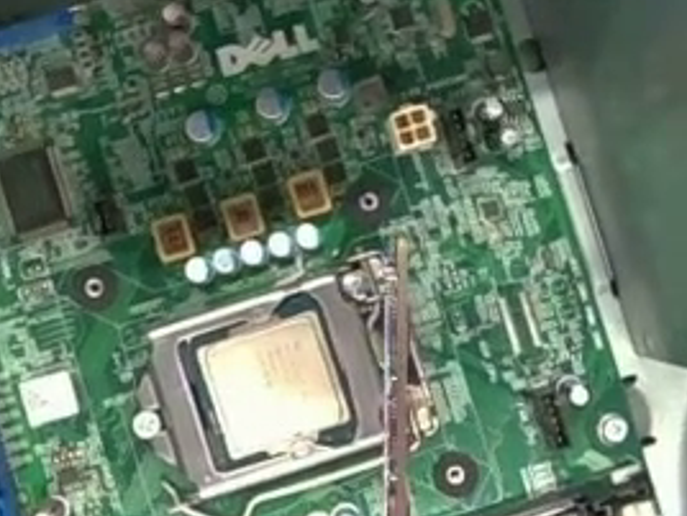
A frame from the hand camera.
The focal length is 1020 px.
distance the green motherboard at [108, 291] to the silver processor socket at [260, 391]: 1.9 inches
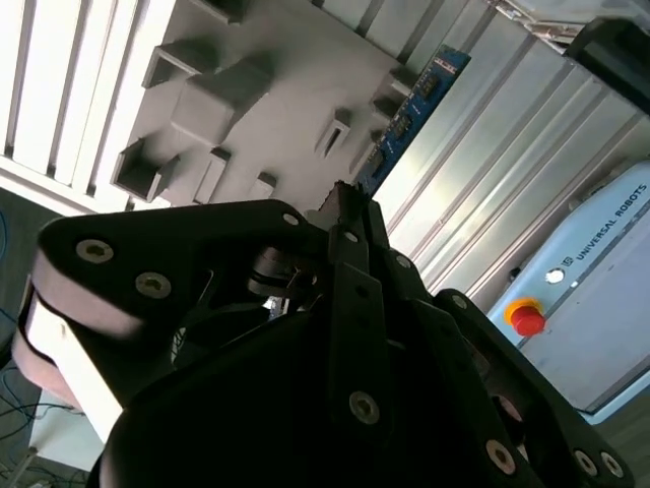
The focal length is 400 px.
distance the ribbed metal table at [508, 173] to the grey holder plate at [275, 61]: 9.0 inches
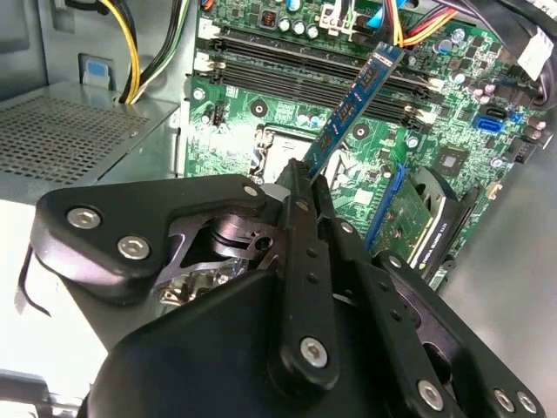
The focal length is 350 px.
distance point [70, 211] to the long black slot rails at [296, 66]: 7.3 inches
